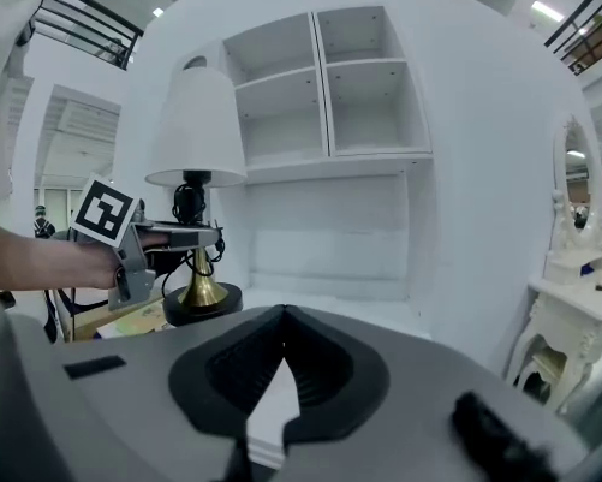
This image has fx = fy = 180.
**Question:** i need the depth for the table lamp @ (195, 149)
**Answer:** 18.6cm

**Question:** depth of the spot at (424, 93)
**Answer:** 37.6cm

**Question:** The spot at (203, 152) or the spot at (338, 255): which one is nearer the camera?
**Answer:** the spot at (203, 152)

